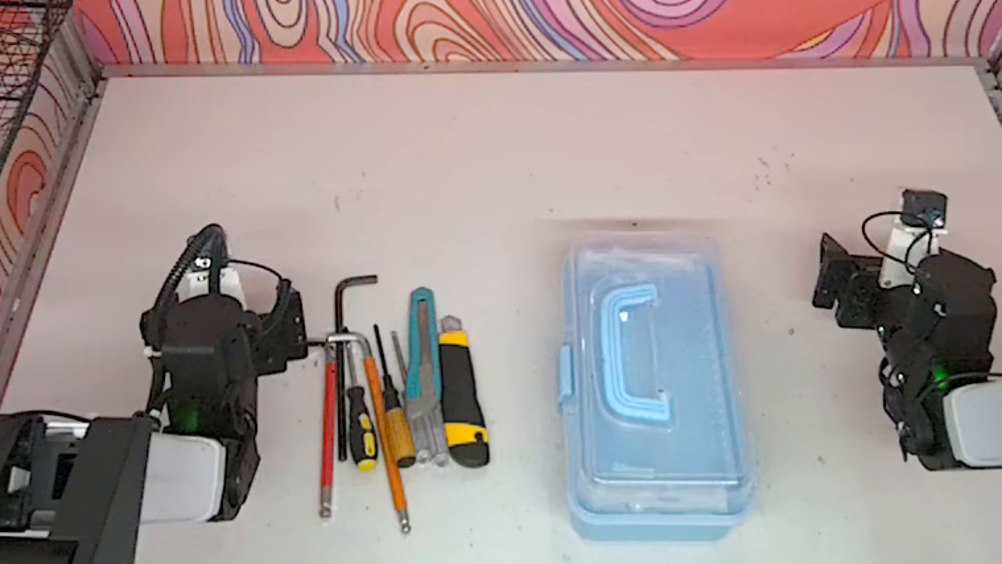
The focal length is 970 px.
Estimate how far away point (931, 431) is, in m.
0.74
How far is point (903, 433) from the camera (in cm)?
76.6
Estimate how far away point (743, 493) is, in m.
0.80
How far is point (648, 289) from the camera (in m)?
0.89
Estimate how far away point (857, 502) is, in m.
0.88
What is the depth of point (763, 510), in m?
0.88
